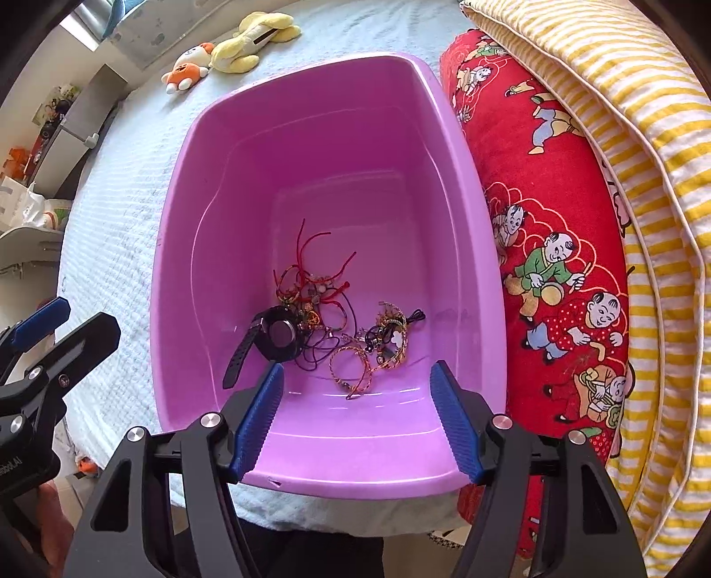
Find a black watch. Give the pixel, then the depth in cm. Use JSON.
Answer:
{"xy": [273, 335], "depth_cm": 30.9}

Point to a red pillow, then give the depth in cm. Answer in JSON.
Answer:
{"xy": [555, 248], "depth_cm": 13.4}

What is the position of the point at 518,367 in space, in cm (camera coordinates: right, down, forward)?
(10.7, 4.2, 15.5)

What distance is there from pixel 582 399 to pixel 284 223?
1.283 feet

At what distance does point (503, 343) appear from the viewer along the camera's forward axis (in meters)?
0.13

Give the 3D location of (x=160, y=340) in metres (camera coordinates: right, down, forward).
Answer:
(-0.159, 0.030, 0.177)

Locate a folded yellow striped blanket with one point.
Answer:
(653, 187)

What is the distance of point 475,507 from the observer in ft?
0.59

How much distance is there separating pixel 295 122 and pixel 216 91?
48.2 cm

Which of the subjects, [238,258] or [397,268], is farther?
[397,268]

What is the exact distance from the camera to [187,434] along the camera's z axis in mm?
65

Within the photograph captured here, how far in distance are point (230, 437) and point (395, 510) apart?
1.099 ft

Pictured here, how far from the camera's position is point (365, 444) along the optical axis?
0.620 ft

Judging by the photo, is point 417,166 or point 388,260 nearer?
point 417,166

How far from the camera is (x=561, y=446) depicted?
6.2 cm

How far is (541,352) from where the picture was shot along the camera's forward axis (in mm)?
140

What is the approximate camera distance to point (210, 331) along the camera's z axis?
0.785ft

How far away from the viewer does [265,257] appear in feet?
1.17

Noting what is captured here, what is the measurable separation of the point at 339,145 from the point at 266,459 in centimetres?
34.2

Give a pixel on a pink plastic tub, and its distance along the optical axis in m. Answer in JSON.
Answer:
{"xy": [177, 284], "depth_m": 0.202}

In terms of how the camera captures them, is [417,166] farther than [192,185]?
Yes
